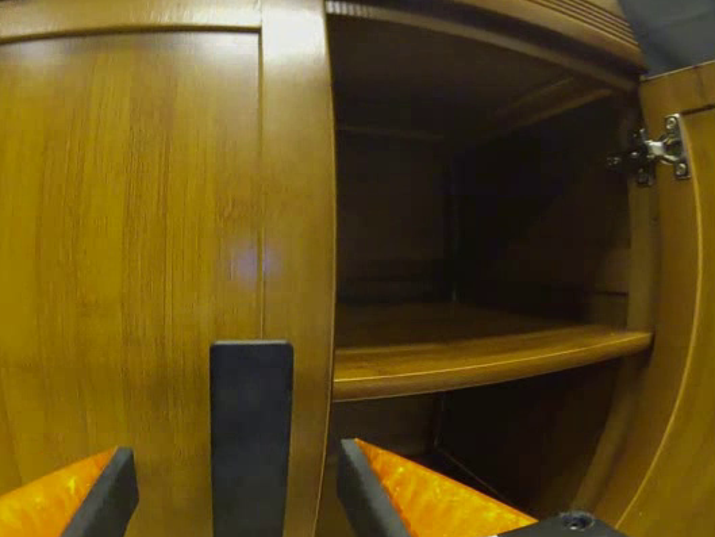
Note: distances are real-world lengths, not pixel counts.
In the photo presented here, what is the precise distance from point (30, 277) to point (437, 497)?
0.188 m

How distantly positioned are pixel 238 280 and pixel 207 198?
0.043 meters

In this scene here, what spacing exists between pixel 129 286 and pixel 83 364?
0.048 metres

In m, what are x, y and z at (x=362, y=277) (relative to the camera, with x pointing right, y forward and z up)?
(0.008, 0.552, -0.014)

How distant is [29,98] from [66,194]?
59mm

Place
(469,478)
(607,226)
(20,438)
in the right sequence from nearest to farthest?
1. (20,438)
2. (607,226)
3. (469,478)

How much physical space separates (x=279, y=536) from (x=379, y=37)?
0.332 meters

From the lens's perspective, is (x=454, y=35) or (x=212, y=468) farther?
(x=454, y=35)

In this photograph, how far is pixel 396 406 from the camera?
607mm

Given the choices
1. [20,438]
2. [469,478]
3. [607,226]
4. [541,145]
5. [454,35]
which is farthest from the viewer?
[469,478]

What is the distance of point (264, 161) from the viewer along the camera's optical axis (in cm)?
17.9

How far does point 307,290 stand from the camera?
0.617 ft

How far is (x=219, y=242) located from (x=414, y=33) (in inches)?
7.60

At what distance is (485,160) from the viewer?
1.694 ft

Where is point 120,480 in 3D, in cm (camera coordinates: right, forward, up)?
(-7.5, 11.6, -8.5)

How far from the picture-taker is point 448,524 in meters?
0.096

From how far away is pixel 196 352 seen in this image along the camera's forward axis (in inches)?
6.90

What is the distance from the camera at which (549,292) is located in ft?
1.333

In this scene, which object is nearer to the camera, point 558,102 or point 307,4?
point 307,4

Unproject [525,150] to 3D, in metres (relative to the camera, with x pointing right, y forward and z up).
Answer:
(0.193, 0.439, 0.140)

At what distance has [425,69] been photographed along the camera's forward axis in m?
0.309

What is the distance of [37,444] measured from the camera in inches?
5.99
